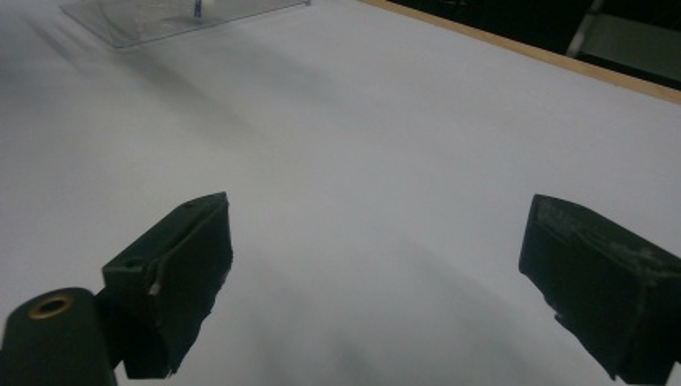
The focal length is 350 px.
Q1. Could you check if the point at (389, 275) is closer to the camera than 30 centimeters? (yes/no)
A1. Yes

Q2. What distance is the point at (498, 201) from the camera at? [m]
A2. 0.209 meters

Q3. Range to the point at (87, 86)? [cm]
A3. 27.9 centimeters

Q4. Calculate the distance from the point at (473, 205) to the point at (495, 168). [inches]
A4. 1.7 inches

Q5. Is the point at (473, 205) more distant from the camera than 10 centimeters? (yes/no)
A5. Yes

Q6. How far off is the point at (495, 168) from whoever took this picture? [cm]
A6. 23.1 centimeters

